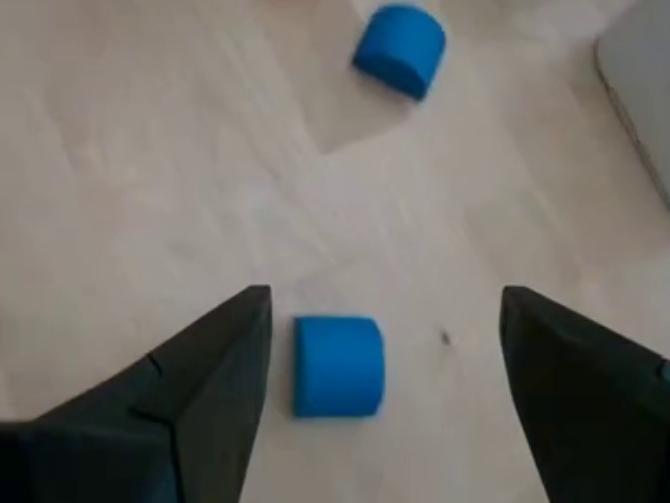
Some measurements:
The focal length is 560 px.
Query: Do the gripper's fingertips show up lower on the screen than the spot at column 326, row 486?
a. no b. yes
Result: a.
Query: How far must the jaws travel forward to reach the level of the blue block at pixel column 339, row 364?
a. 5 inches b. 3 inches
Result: b.
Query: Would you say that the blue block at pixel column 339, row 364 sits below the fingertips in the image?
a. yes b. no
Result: a.
